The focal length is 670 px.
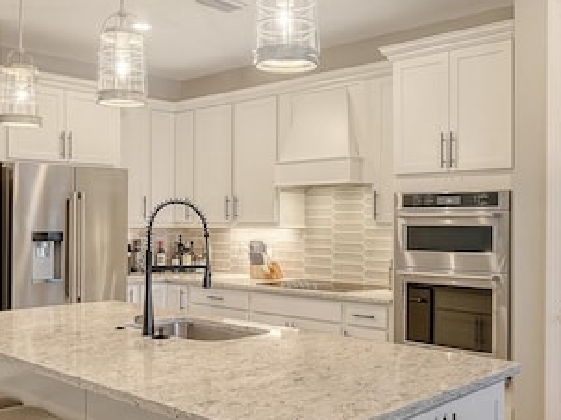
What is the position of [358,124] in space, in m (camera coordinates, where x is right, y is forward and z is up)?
(0.54, 4.61, 0.59)

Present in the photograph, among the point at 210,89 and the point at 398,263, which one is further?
the point at 210,89

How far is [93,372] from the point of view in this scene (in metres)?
1.95

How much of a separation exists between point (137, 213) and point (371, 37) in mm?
2434

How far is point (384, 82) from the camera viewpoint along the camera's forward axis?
4.44 m

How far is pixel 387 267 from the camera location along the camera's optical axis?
480 centimetres

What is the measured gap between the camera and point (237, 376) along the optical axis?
6.24 feet

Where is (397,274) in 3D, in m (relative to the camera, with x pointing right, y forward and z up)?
(0.69, 3.92, -0.38)

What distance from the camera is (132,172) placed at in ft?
18.7

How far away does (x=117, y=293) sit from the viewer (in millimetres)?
4918

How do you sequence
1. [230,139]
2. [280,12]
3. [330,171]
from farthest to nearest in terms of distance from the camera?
[230,139] → [330,171] → [280,12]

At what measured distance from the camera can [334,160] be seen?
4.66 m

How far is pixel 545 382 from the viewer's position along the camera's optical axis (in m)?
3.14

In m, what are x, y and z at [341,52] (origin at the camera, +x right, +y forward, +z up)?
(0.46, 5.05, 1.19)

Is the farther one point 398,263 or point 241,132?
point 241,132

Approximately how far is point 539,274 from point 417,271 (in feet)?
2.52

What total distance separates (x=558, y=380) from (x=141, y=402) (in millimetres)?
2193

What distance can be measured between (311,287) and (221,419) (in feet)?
10.9

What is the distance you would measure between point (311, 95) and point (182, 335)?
247cm

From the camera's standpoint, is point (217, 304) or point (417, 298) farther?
point (217, 304)

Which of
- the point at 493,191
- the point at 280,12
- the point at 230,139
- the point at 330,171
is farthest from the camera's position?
the point at 230,139

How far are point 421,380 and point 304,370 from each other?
1.13ft

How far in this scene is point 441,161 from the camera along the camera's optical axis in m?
3.78
